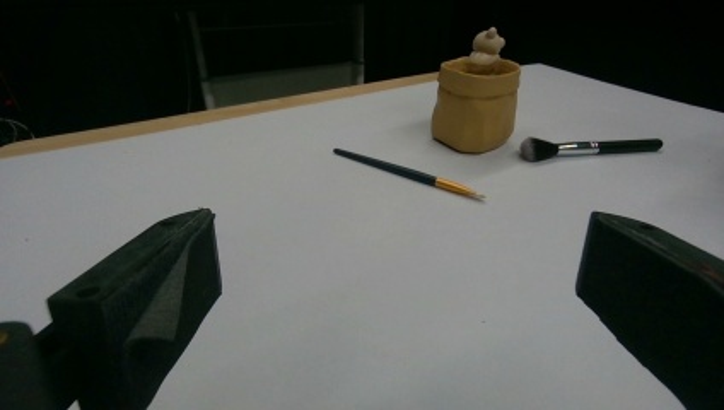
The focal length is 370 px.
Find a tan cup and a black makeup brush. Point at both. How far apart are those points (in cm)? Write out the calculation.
Tan cup: at (477, 103), depth ≈ 33.8 cm
Black makeup brush: at (588, 149), depth ≈ 36.4 cm
Difference across the image ≈ 12.4 cm
Depth difference = 36.4 - 33.8 = 2.6 cm
Distance = sqrt(difference across the image^2 + depth difference^2) = sqrt(12.4^2 + 2.6^2) = 12.7 cm
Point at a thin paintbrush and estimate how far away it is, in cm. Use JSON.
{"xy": [407, 171], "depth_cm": 33.0}
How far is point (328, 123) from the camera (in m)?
0.430
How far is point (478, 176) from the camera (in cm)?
33.6
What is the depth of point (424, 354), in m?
0.187
